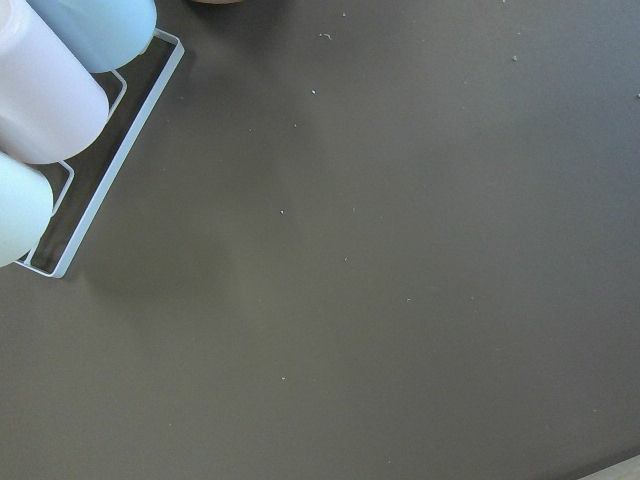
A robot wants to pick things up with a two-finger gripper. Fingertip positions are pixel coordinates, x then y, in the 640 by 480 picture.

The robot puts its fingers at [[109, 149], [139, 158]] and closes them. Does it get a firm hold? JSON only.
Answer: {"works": true}

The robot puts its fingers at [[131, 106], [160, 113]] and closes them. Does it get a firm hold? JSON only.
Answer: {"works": true}

